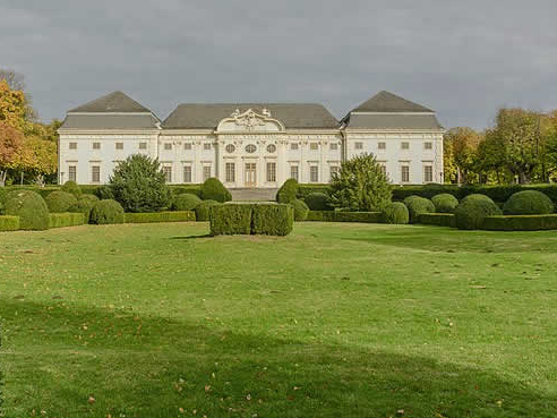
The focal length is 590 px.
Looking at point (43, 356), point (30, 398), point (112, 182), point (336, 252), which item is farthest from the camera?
point (112, 182)

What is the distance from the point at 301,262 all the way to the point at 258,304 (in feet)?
18.3

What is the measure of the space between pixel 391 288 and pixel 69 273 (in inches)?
273

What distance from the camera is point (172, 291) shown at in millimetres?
10695

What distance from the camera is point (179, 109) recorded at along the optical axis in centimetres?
7154

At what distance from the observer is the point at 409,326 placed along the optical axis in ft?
26.4

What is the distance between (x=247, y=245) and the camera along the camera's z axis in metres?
18.5

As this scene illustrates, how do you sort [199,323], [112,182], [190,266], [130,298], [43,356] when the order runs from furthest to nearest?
[112,182], [190,266], [130,298], [199,323], [43,356]

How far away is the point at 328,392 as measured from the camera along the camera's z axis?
529cm

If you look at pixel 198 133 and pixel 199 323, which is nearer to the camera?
pixel 199 323

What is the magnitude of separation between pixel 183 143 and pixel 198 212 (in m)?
33.7

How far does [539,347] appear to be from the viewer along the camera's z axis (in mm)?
7031

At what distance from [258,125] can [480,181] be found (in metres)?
31.0

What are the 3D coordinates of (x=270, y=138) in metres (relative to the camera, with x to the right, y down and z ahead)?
(-1.03, -8.13, 68.51)

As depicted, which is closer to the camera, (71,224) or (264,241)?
(264,241)

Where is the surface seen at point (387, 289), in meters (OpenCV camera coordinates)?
(2.04, 1.51, 11.08)

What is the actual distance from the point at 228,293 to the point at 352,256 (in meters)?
6.80

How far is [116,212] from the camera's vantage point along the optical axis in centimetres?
3319

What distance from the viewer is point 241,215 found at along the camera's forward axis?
2079 centimetres

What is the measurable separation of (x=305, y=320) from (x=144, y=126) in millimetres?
62128

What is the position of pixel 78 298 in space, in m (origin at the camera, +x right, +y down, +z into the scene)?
(-3.44, 1.54, 9.91)

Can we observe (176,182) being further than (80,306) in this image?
Yes

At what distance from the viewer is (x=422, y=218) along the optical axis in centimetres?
3483
